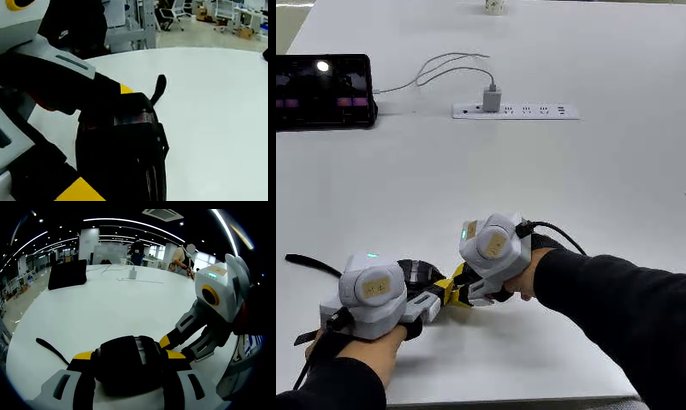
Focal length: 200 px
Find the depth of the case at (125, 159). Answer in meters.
The case at (125, 159) appears at a camera distance of 0.090 metres.

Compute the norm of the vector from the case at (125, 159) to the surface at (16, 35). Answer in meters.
The straight-line distance between the case at (125, 159) and the surface at (16, 35) is 0.106 metres.

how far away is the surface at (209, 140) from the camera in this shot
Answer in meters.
The z-distance from the camera to the surface at (209, 140) is 0.191 metres.

